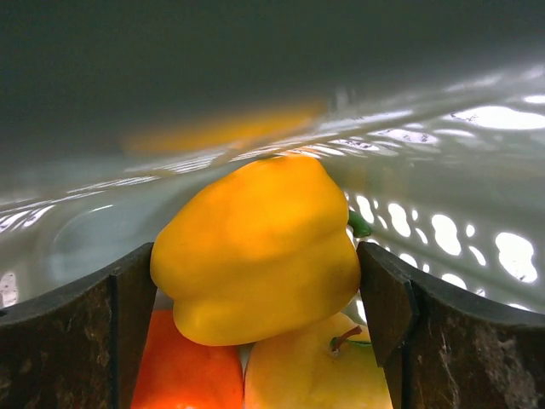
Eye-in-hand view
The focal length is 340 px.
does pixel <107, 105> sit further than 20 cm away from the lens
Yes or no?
No.
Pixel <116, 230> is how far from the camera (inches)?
7 in.
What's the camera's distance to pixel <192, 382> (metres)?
0.14 m.
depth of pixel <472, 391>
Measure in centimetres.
7 cm.
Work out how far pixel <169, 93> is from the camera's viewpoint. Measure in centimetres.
17 cm.
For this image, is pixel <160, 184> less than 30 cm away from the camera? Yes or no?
Yes.
